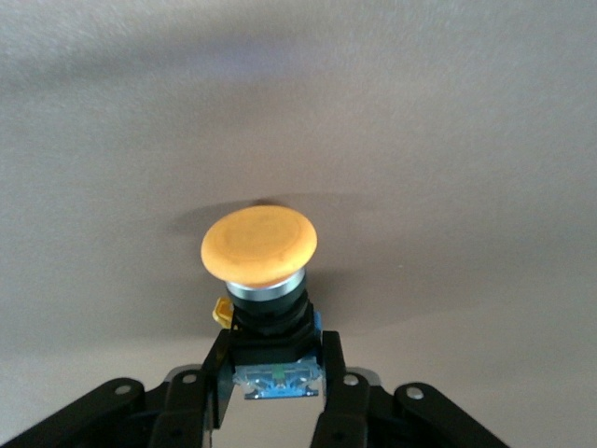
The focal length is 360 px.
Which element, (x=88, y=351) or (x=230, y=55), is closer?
(x=230, y=55)

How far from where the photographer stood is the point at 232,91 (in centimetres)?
11.8

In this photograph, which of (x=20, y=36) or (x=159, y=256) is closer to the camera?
(x=20, y=36)

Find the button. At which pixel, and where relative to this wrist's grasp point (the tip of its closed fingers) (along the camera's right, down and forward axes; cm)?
(260, 245), offset (-0.2, -5.7, -5.1)

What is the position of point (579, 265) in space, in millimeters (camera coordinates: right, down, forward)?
(122, 16, 157)

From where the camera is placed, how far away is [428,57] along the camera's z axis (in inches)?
4.45

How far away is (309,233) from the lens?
117mm

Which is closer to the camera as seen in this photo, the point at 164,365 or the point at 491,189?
the point at 491,189

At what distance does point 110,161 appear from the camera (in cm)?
12.9

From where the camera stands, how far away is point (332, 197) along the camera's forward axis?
13.8 centimetres

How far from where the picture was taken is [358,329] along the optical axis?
0.18 metres

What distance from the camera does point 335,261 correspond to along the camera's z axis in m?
0.15

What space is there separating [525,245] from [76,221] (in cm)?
18.4

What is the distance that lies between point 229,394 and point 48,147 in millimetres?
116

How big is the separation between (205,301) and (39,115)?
9.5cm

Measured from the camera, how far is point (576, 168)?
134 millimetres

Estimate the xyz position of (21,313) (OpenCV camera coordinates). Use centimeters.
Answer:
(-13.1, 4.0, 16.8)

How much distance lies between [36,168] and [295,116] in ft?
0.32
